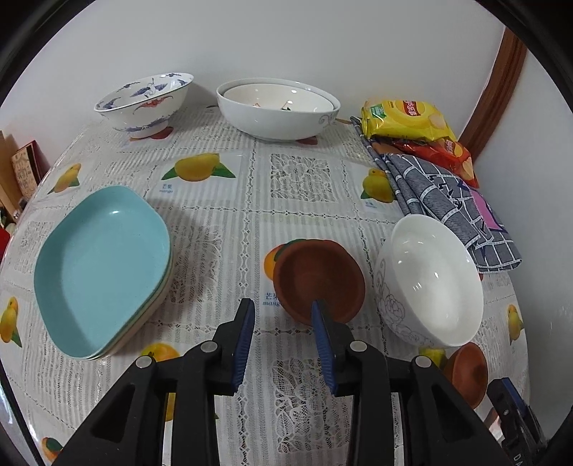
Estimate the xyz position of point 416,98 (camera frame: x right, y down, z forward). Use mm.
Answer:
(306, -347, 348)

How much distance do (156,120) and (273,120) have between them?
18.4 cm

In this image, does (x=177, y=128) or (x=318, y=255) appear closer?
(x=318, y=255)

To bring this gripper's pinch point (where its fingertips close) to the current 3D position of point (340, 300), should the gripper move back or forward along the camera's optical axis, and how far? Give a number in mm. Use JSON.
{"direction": "forward", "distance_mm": 29}

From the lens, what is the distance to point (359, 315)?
179mm

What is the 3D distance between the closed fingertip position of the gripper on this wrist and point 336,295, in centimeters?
5.3

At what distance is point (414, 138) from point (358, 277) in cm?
31.8

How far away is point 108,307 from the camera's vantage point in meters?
0.14

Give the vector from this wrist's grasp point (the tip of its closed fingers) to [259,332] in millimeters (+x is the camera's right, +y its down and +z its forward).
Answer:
(-18, 28, 28)

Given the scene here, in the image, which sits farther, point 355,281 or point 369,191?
point 369,191

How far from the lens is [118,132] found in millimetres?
285

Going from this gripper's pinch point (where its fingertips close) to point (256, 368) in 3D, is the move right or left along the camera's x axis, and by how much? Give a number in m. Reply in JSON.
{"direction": "left", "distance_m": 0.019}

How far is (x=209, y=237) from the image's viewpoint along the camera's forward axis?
19.6 centimetres

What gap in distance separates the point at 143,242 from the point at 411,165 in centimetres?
32.2

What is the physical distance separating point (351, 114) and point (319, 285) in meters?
0.41

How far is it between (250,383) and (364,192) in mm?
256

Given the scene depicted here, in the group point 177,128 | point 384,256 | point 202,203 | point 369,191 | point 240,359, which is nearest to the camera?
point 240,359

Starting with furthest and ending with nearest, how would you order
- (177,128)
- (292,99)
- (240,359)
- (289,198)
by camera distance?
(292,99) > (177,128) > (289,198) > (240,359)

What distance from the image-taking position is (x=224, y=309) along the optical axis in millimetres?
163

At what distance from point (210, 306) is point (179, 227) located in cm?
8.6

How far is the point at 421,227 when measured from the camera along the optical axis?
0.18 m

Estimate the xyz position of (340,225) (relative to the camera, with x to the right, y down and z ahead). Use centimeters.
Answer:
(6.1, -2.6, 22.9)

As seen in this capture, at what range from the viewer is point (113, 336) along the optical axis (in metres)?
0.10

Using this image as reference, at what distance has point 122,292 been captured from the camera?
0.14 m

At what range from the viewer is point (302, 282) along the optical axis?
0.557ft

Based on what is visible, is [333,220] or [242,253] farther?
[333,220]

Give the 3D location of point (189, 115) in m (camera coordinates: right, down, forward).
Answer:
(-0.176, -0.252, 0.332)
